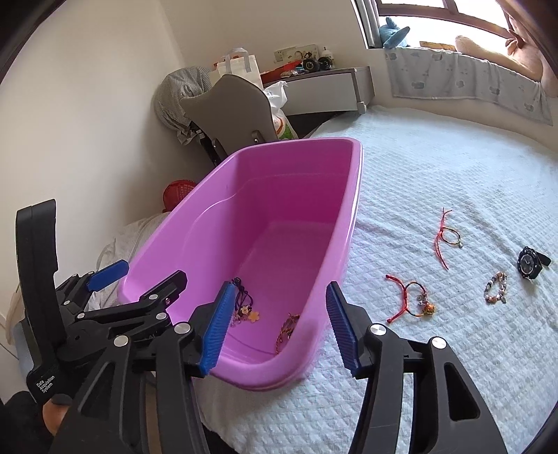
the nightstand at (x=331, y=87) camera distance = 0.757 m
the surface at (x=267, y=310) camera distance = 0.346 m
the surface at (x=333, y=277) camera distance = 0.148 m
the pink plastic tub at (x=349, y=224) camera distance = 0.180 m
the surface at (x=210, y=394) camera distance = 0.258 m
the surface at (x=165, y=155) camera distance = 1.089 m
